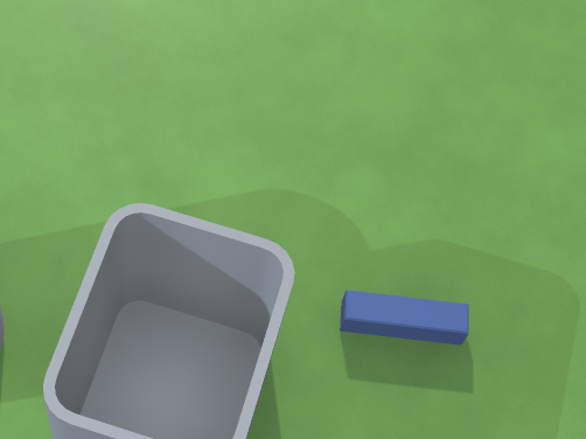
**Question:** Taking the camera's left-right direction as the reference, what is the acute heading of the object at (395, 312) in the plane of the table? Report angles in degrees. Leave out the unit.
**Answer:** 4

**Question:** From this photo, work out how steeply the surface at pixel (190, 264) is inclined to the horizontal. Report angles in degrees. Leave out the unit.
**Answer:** 90

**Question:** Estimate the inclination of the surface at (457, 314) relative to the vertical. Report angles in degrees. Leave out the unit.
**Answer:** 90

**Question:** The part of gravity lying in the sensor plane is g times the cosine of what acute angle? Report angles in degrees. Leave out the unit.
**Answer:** 61

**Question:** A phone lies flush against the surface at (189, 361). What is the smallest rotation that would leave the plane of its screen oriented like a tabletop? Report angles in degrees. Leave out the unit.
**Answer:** 0

